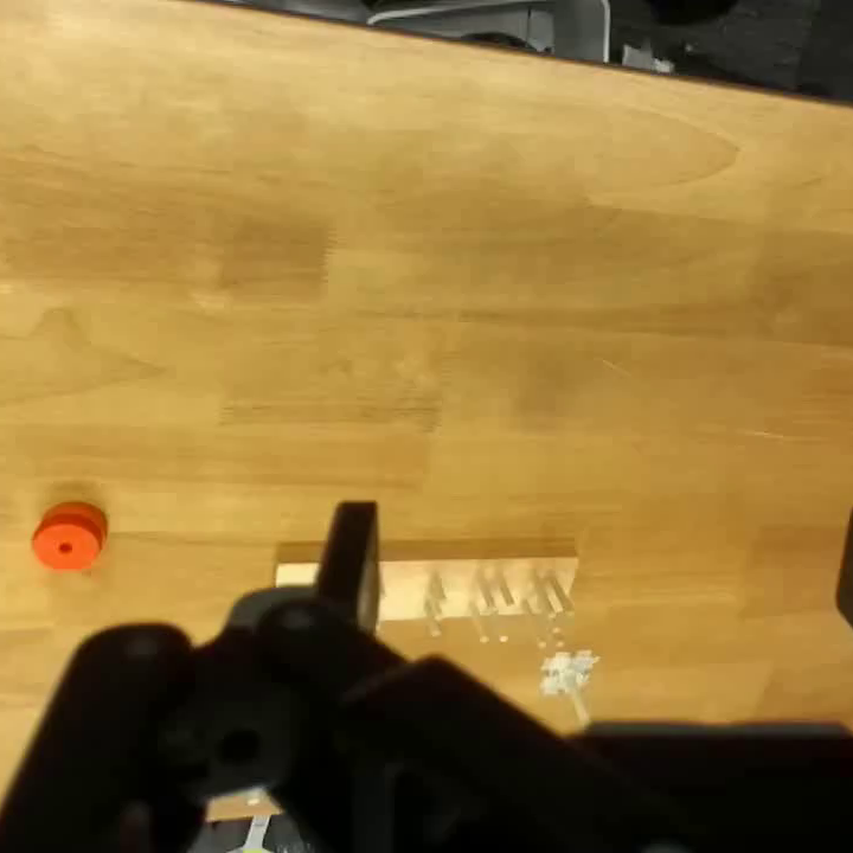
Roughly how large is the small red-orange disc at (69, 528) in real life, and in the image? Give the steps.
Real size ≈ 4.0 cm
Opposite edges: (69, 502), (69, 570)
Apparent size = 570 − 502 = 68 px
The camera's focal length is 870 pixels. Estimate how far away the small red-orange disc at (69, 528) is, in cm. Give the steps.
Distance = focal length × real size ÷ apparent size = 870 × 4.0 ÷ 68 = 51.2 cm
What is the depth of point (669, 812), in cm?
7.4
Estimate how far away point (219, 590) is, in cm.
57.3
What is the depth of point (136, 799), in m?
0.085
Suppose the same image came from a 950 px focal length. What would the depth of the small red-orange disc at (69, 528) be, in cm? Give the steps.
Distance = focal length × real size ÷ apparent size = 950 × 4.0 ÷ 68 = 55.9 cm
